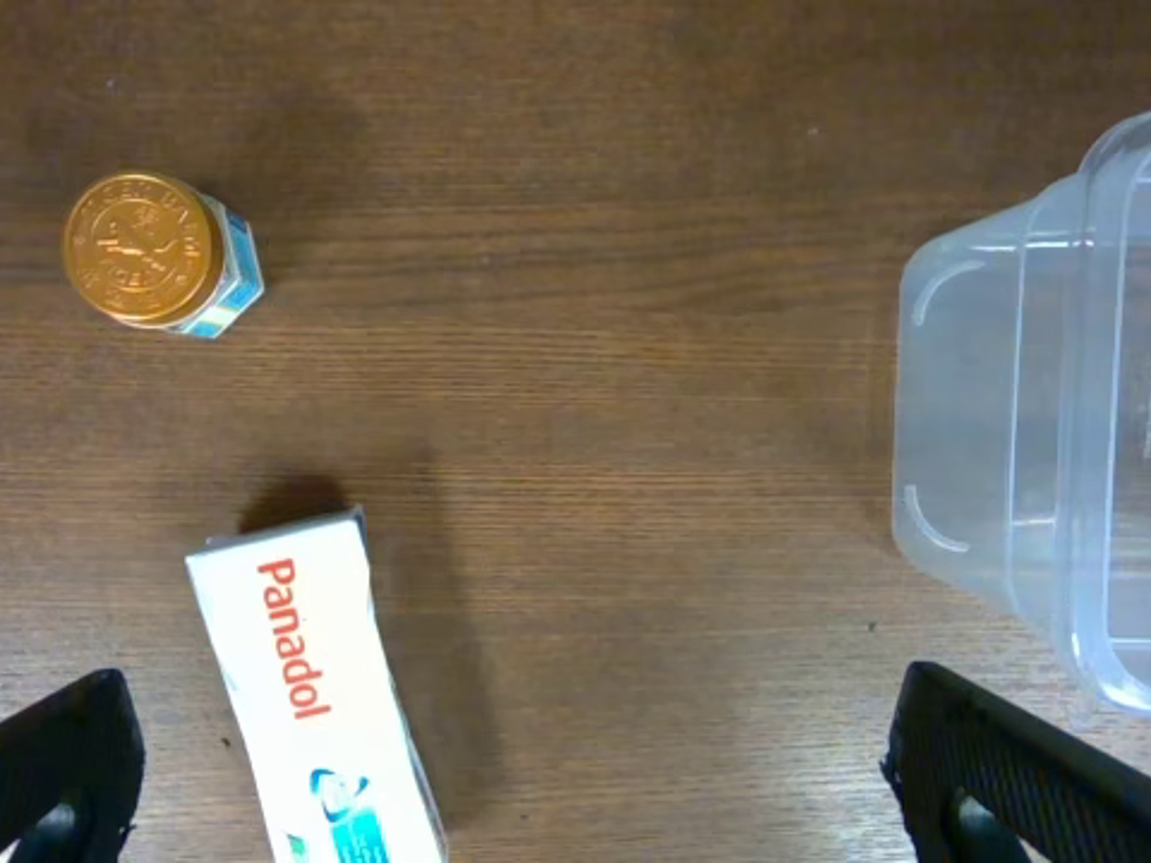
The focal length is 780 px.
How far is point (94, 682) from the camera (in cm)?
8.9
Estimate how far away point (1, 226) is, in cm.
24.6
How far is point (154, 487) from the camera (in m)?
0.253
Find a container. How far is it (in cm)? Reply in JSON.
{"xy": [1092, 411], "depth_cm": 16.7}
